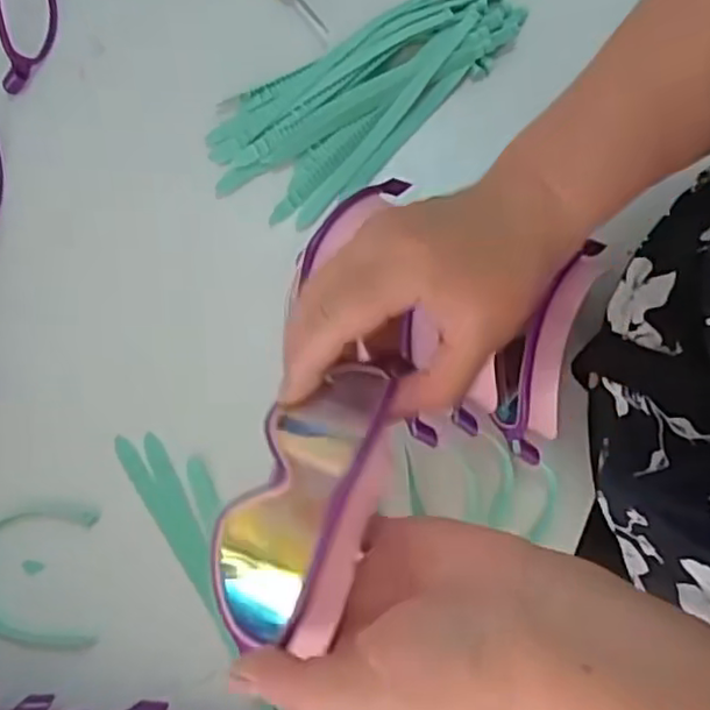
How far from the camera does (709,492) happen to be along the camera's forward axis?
354 millimetres

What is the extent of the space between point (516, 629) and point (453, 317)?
0.395 ft

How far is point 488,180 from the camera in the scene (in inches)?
13.35

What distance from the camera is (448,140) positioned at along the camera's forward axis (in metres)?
0.762

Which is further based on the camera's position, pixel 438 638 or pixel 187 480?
pixel 187 480

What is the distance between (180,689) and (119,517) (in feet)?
0.391

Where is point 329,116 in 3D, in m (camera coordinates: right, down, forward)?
(-0.019, -0.178, 0.535)

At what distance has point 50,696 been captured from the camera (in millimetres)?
458

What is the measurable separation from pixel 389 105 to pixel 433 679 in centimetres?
41.2

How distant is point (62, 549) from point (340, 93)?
1.233ft

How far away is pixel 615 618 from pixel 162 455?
329 mm

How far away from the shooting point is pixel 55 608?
486mm

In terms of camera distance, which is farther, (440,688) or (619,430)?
(619,430)

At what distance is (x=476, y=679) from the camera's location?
25.8 cm

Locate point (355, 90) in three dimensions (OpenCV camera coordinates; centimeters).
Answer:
(0.1, -19.8, 53.4)

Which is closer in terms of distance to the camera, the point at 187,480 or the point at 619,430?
the point at 619,430

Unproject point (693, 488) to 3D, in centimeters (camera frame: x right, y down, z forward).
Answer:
(16.5, 6.4, 35.9)

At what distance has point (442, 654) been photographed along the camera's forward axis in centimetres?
26.0

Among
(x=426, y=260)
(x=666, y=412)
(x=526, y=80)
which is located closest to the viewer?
(x=426, y=260)

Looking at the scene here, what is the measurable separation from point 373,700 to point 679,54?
308mm

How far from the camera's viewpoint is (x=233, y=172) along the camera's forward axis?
20.99 inches

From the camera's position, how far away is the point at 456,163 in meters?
0.770

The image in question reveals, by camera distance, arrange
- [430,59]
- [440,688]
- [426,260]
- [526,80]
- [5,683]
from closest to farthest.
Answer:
[440,688] → [426,260] → [5,683] → [430,59] → [526,80]
